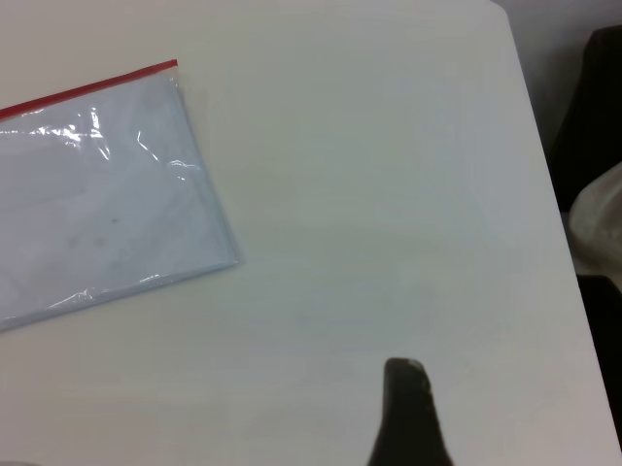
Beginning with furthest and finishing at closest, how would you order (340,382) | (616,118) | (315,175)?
(616,118)
(315,175)
(340,382)

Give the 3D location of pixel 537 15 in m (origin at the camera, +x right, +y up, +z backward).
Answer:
(0.304, 0.293, -0.781)

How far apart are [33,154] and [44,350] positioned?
0.653 ft

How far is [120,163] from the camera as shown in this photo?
56.5cm

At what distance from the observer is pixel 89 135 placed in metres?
0.579

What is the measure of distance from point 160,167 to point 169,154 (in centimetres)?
1.7

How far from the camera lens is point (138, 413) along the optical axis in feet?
1.464

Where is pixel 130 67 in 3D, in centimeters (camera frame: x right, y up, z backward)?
(-18.5, 18.1, -63.1)

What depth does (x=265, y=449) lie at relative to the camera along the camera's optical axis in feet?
1.440

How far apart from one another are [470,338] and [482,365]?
0.024 m

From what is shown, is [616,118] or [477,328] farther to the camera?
[616,118]

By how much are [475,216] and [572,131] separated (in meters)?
0.391

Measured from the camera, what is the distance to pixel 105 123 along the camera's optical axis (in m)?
0.587

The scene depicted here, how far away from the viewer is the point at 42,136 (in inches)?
22.60

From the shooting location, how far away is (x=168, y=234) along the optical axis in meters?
0.529

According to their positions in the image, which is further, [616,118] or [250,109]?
[616,118]

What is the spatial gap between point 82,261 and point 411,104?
1.211ft

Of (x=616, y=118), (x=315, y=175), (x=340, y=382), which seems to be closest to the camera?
(x=340, y=382)

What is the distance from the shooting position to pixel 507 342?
0.500m

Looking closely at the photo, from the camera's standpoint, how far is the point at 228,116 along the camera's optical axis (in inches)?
23.90

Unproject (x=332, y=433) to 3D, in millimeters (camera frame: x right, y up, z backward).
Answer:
(20, -148, -449)

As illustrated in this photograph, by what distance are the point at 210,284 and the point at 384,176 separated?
20.4cm

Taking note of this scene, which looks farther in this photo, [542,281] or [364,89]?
[364,89]
